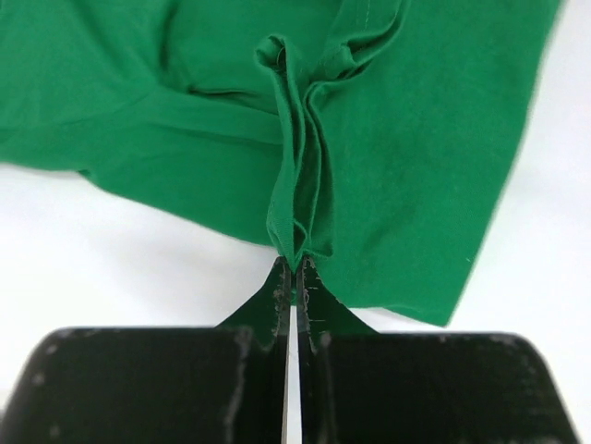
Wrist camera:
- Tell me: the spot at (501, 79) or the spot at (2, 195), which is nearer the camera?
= spot at (501, 79)
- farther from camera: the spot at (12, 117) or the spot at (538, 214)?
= spot at (12, 117)
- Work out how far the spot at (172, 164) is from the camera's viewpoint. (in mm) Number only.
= 251
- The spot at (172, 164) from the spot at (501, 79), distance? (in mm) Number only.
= 211
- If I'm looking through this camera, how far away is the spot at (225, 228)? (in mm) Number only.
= 245
